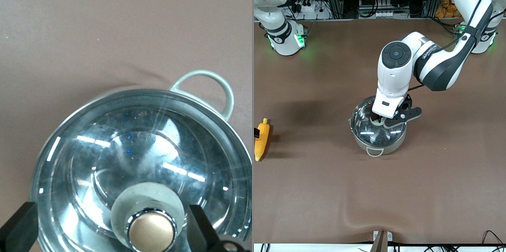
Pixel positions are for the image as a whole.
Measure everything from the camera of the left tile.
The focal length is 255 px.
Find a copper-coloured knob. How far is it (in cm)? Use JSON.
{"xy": [152, 232], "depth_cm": 20.9}
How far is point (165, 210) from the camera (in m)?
0.215
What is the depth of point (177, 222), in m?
0.225
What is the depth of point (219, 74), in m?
0.388
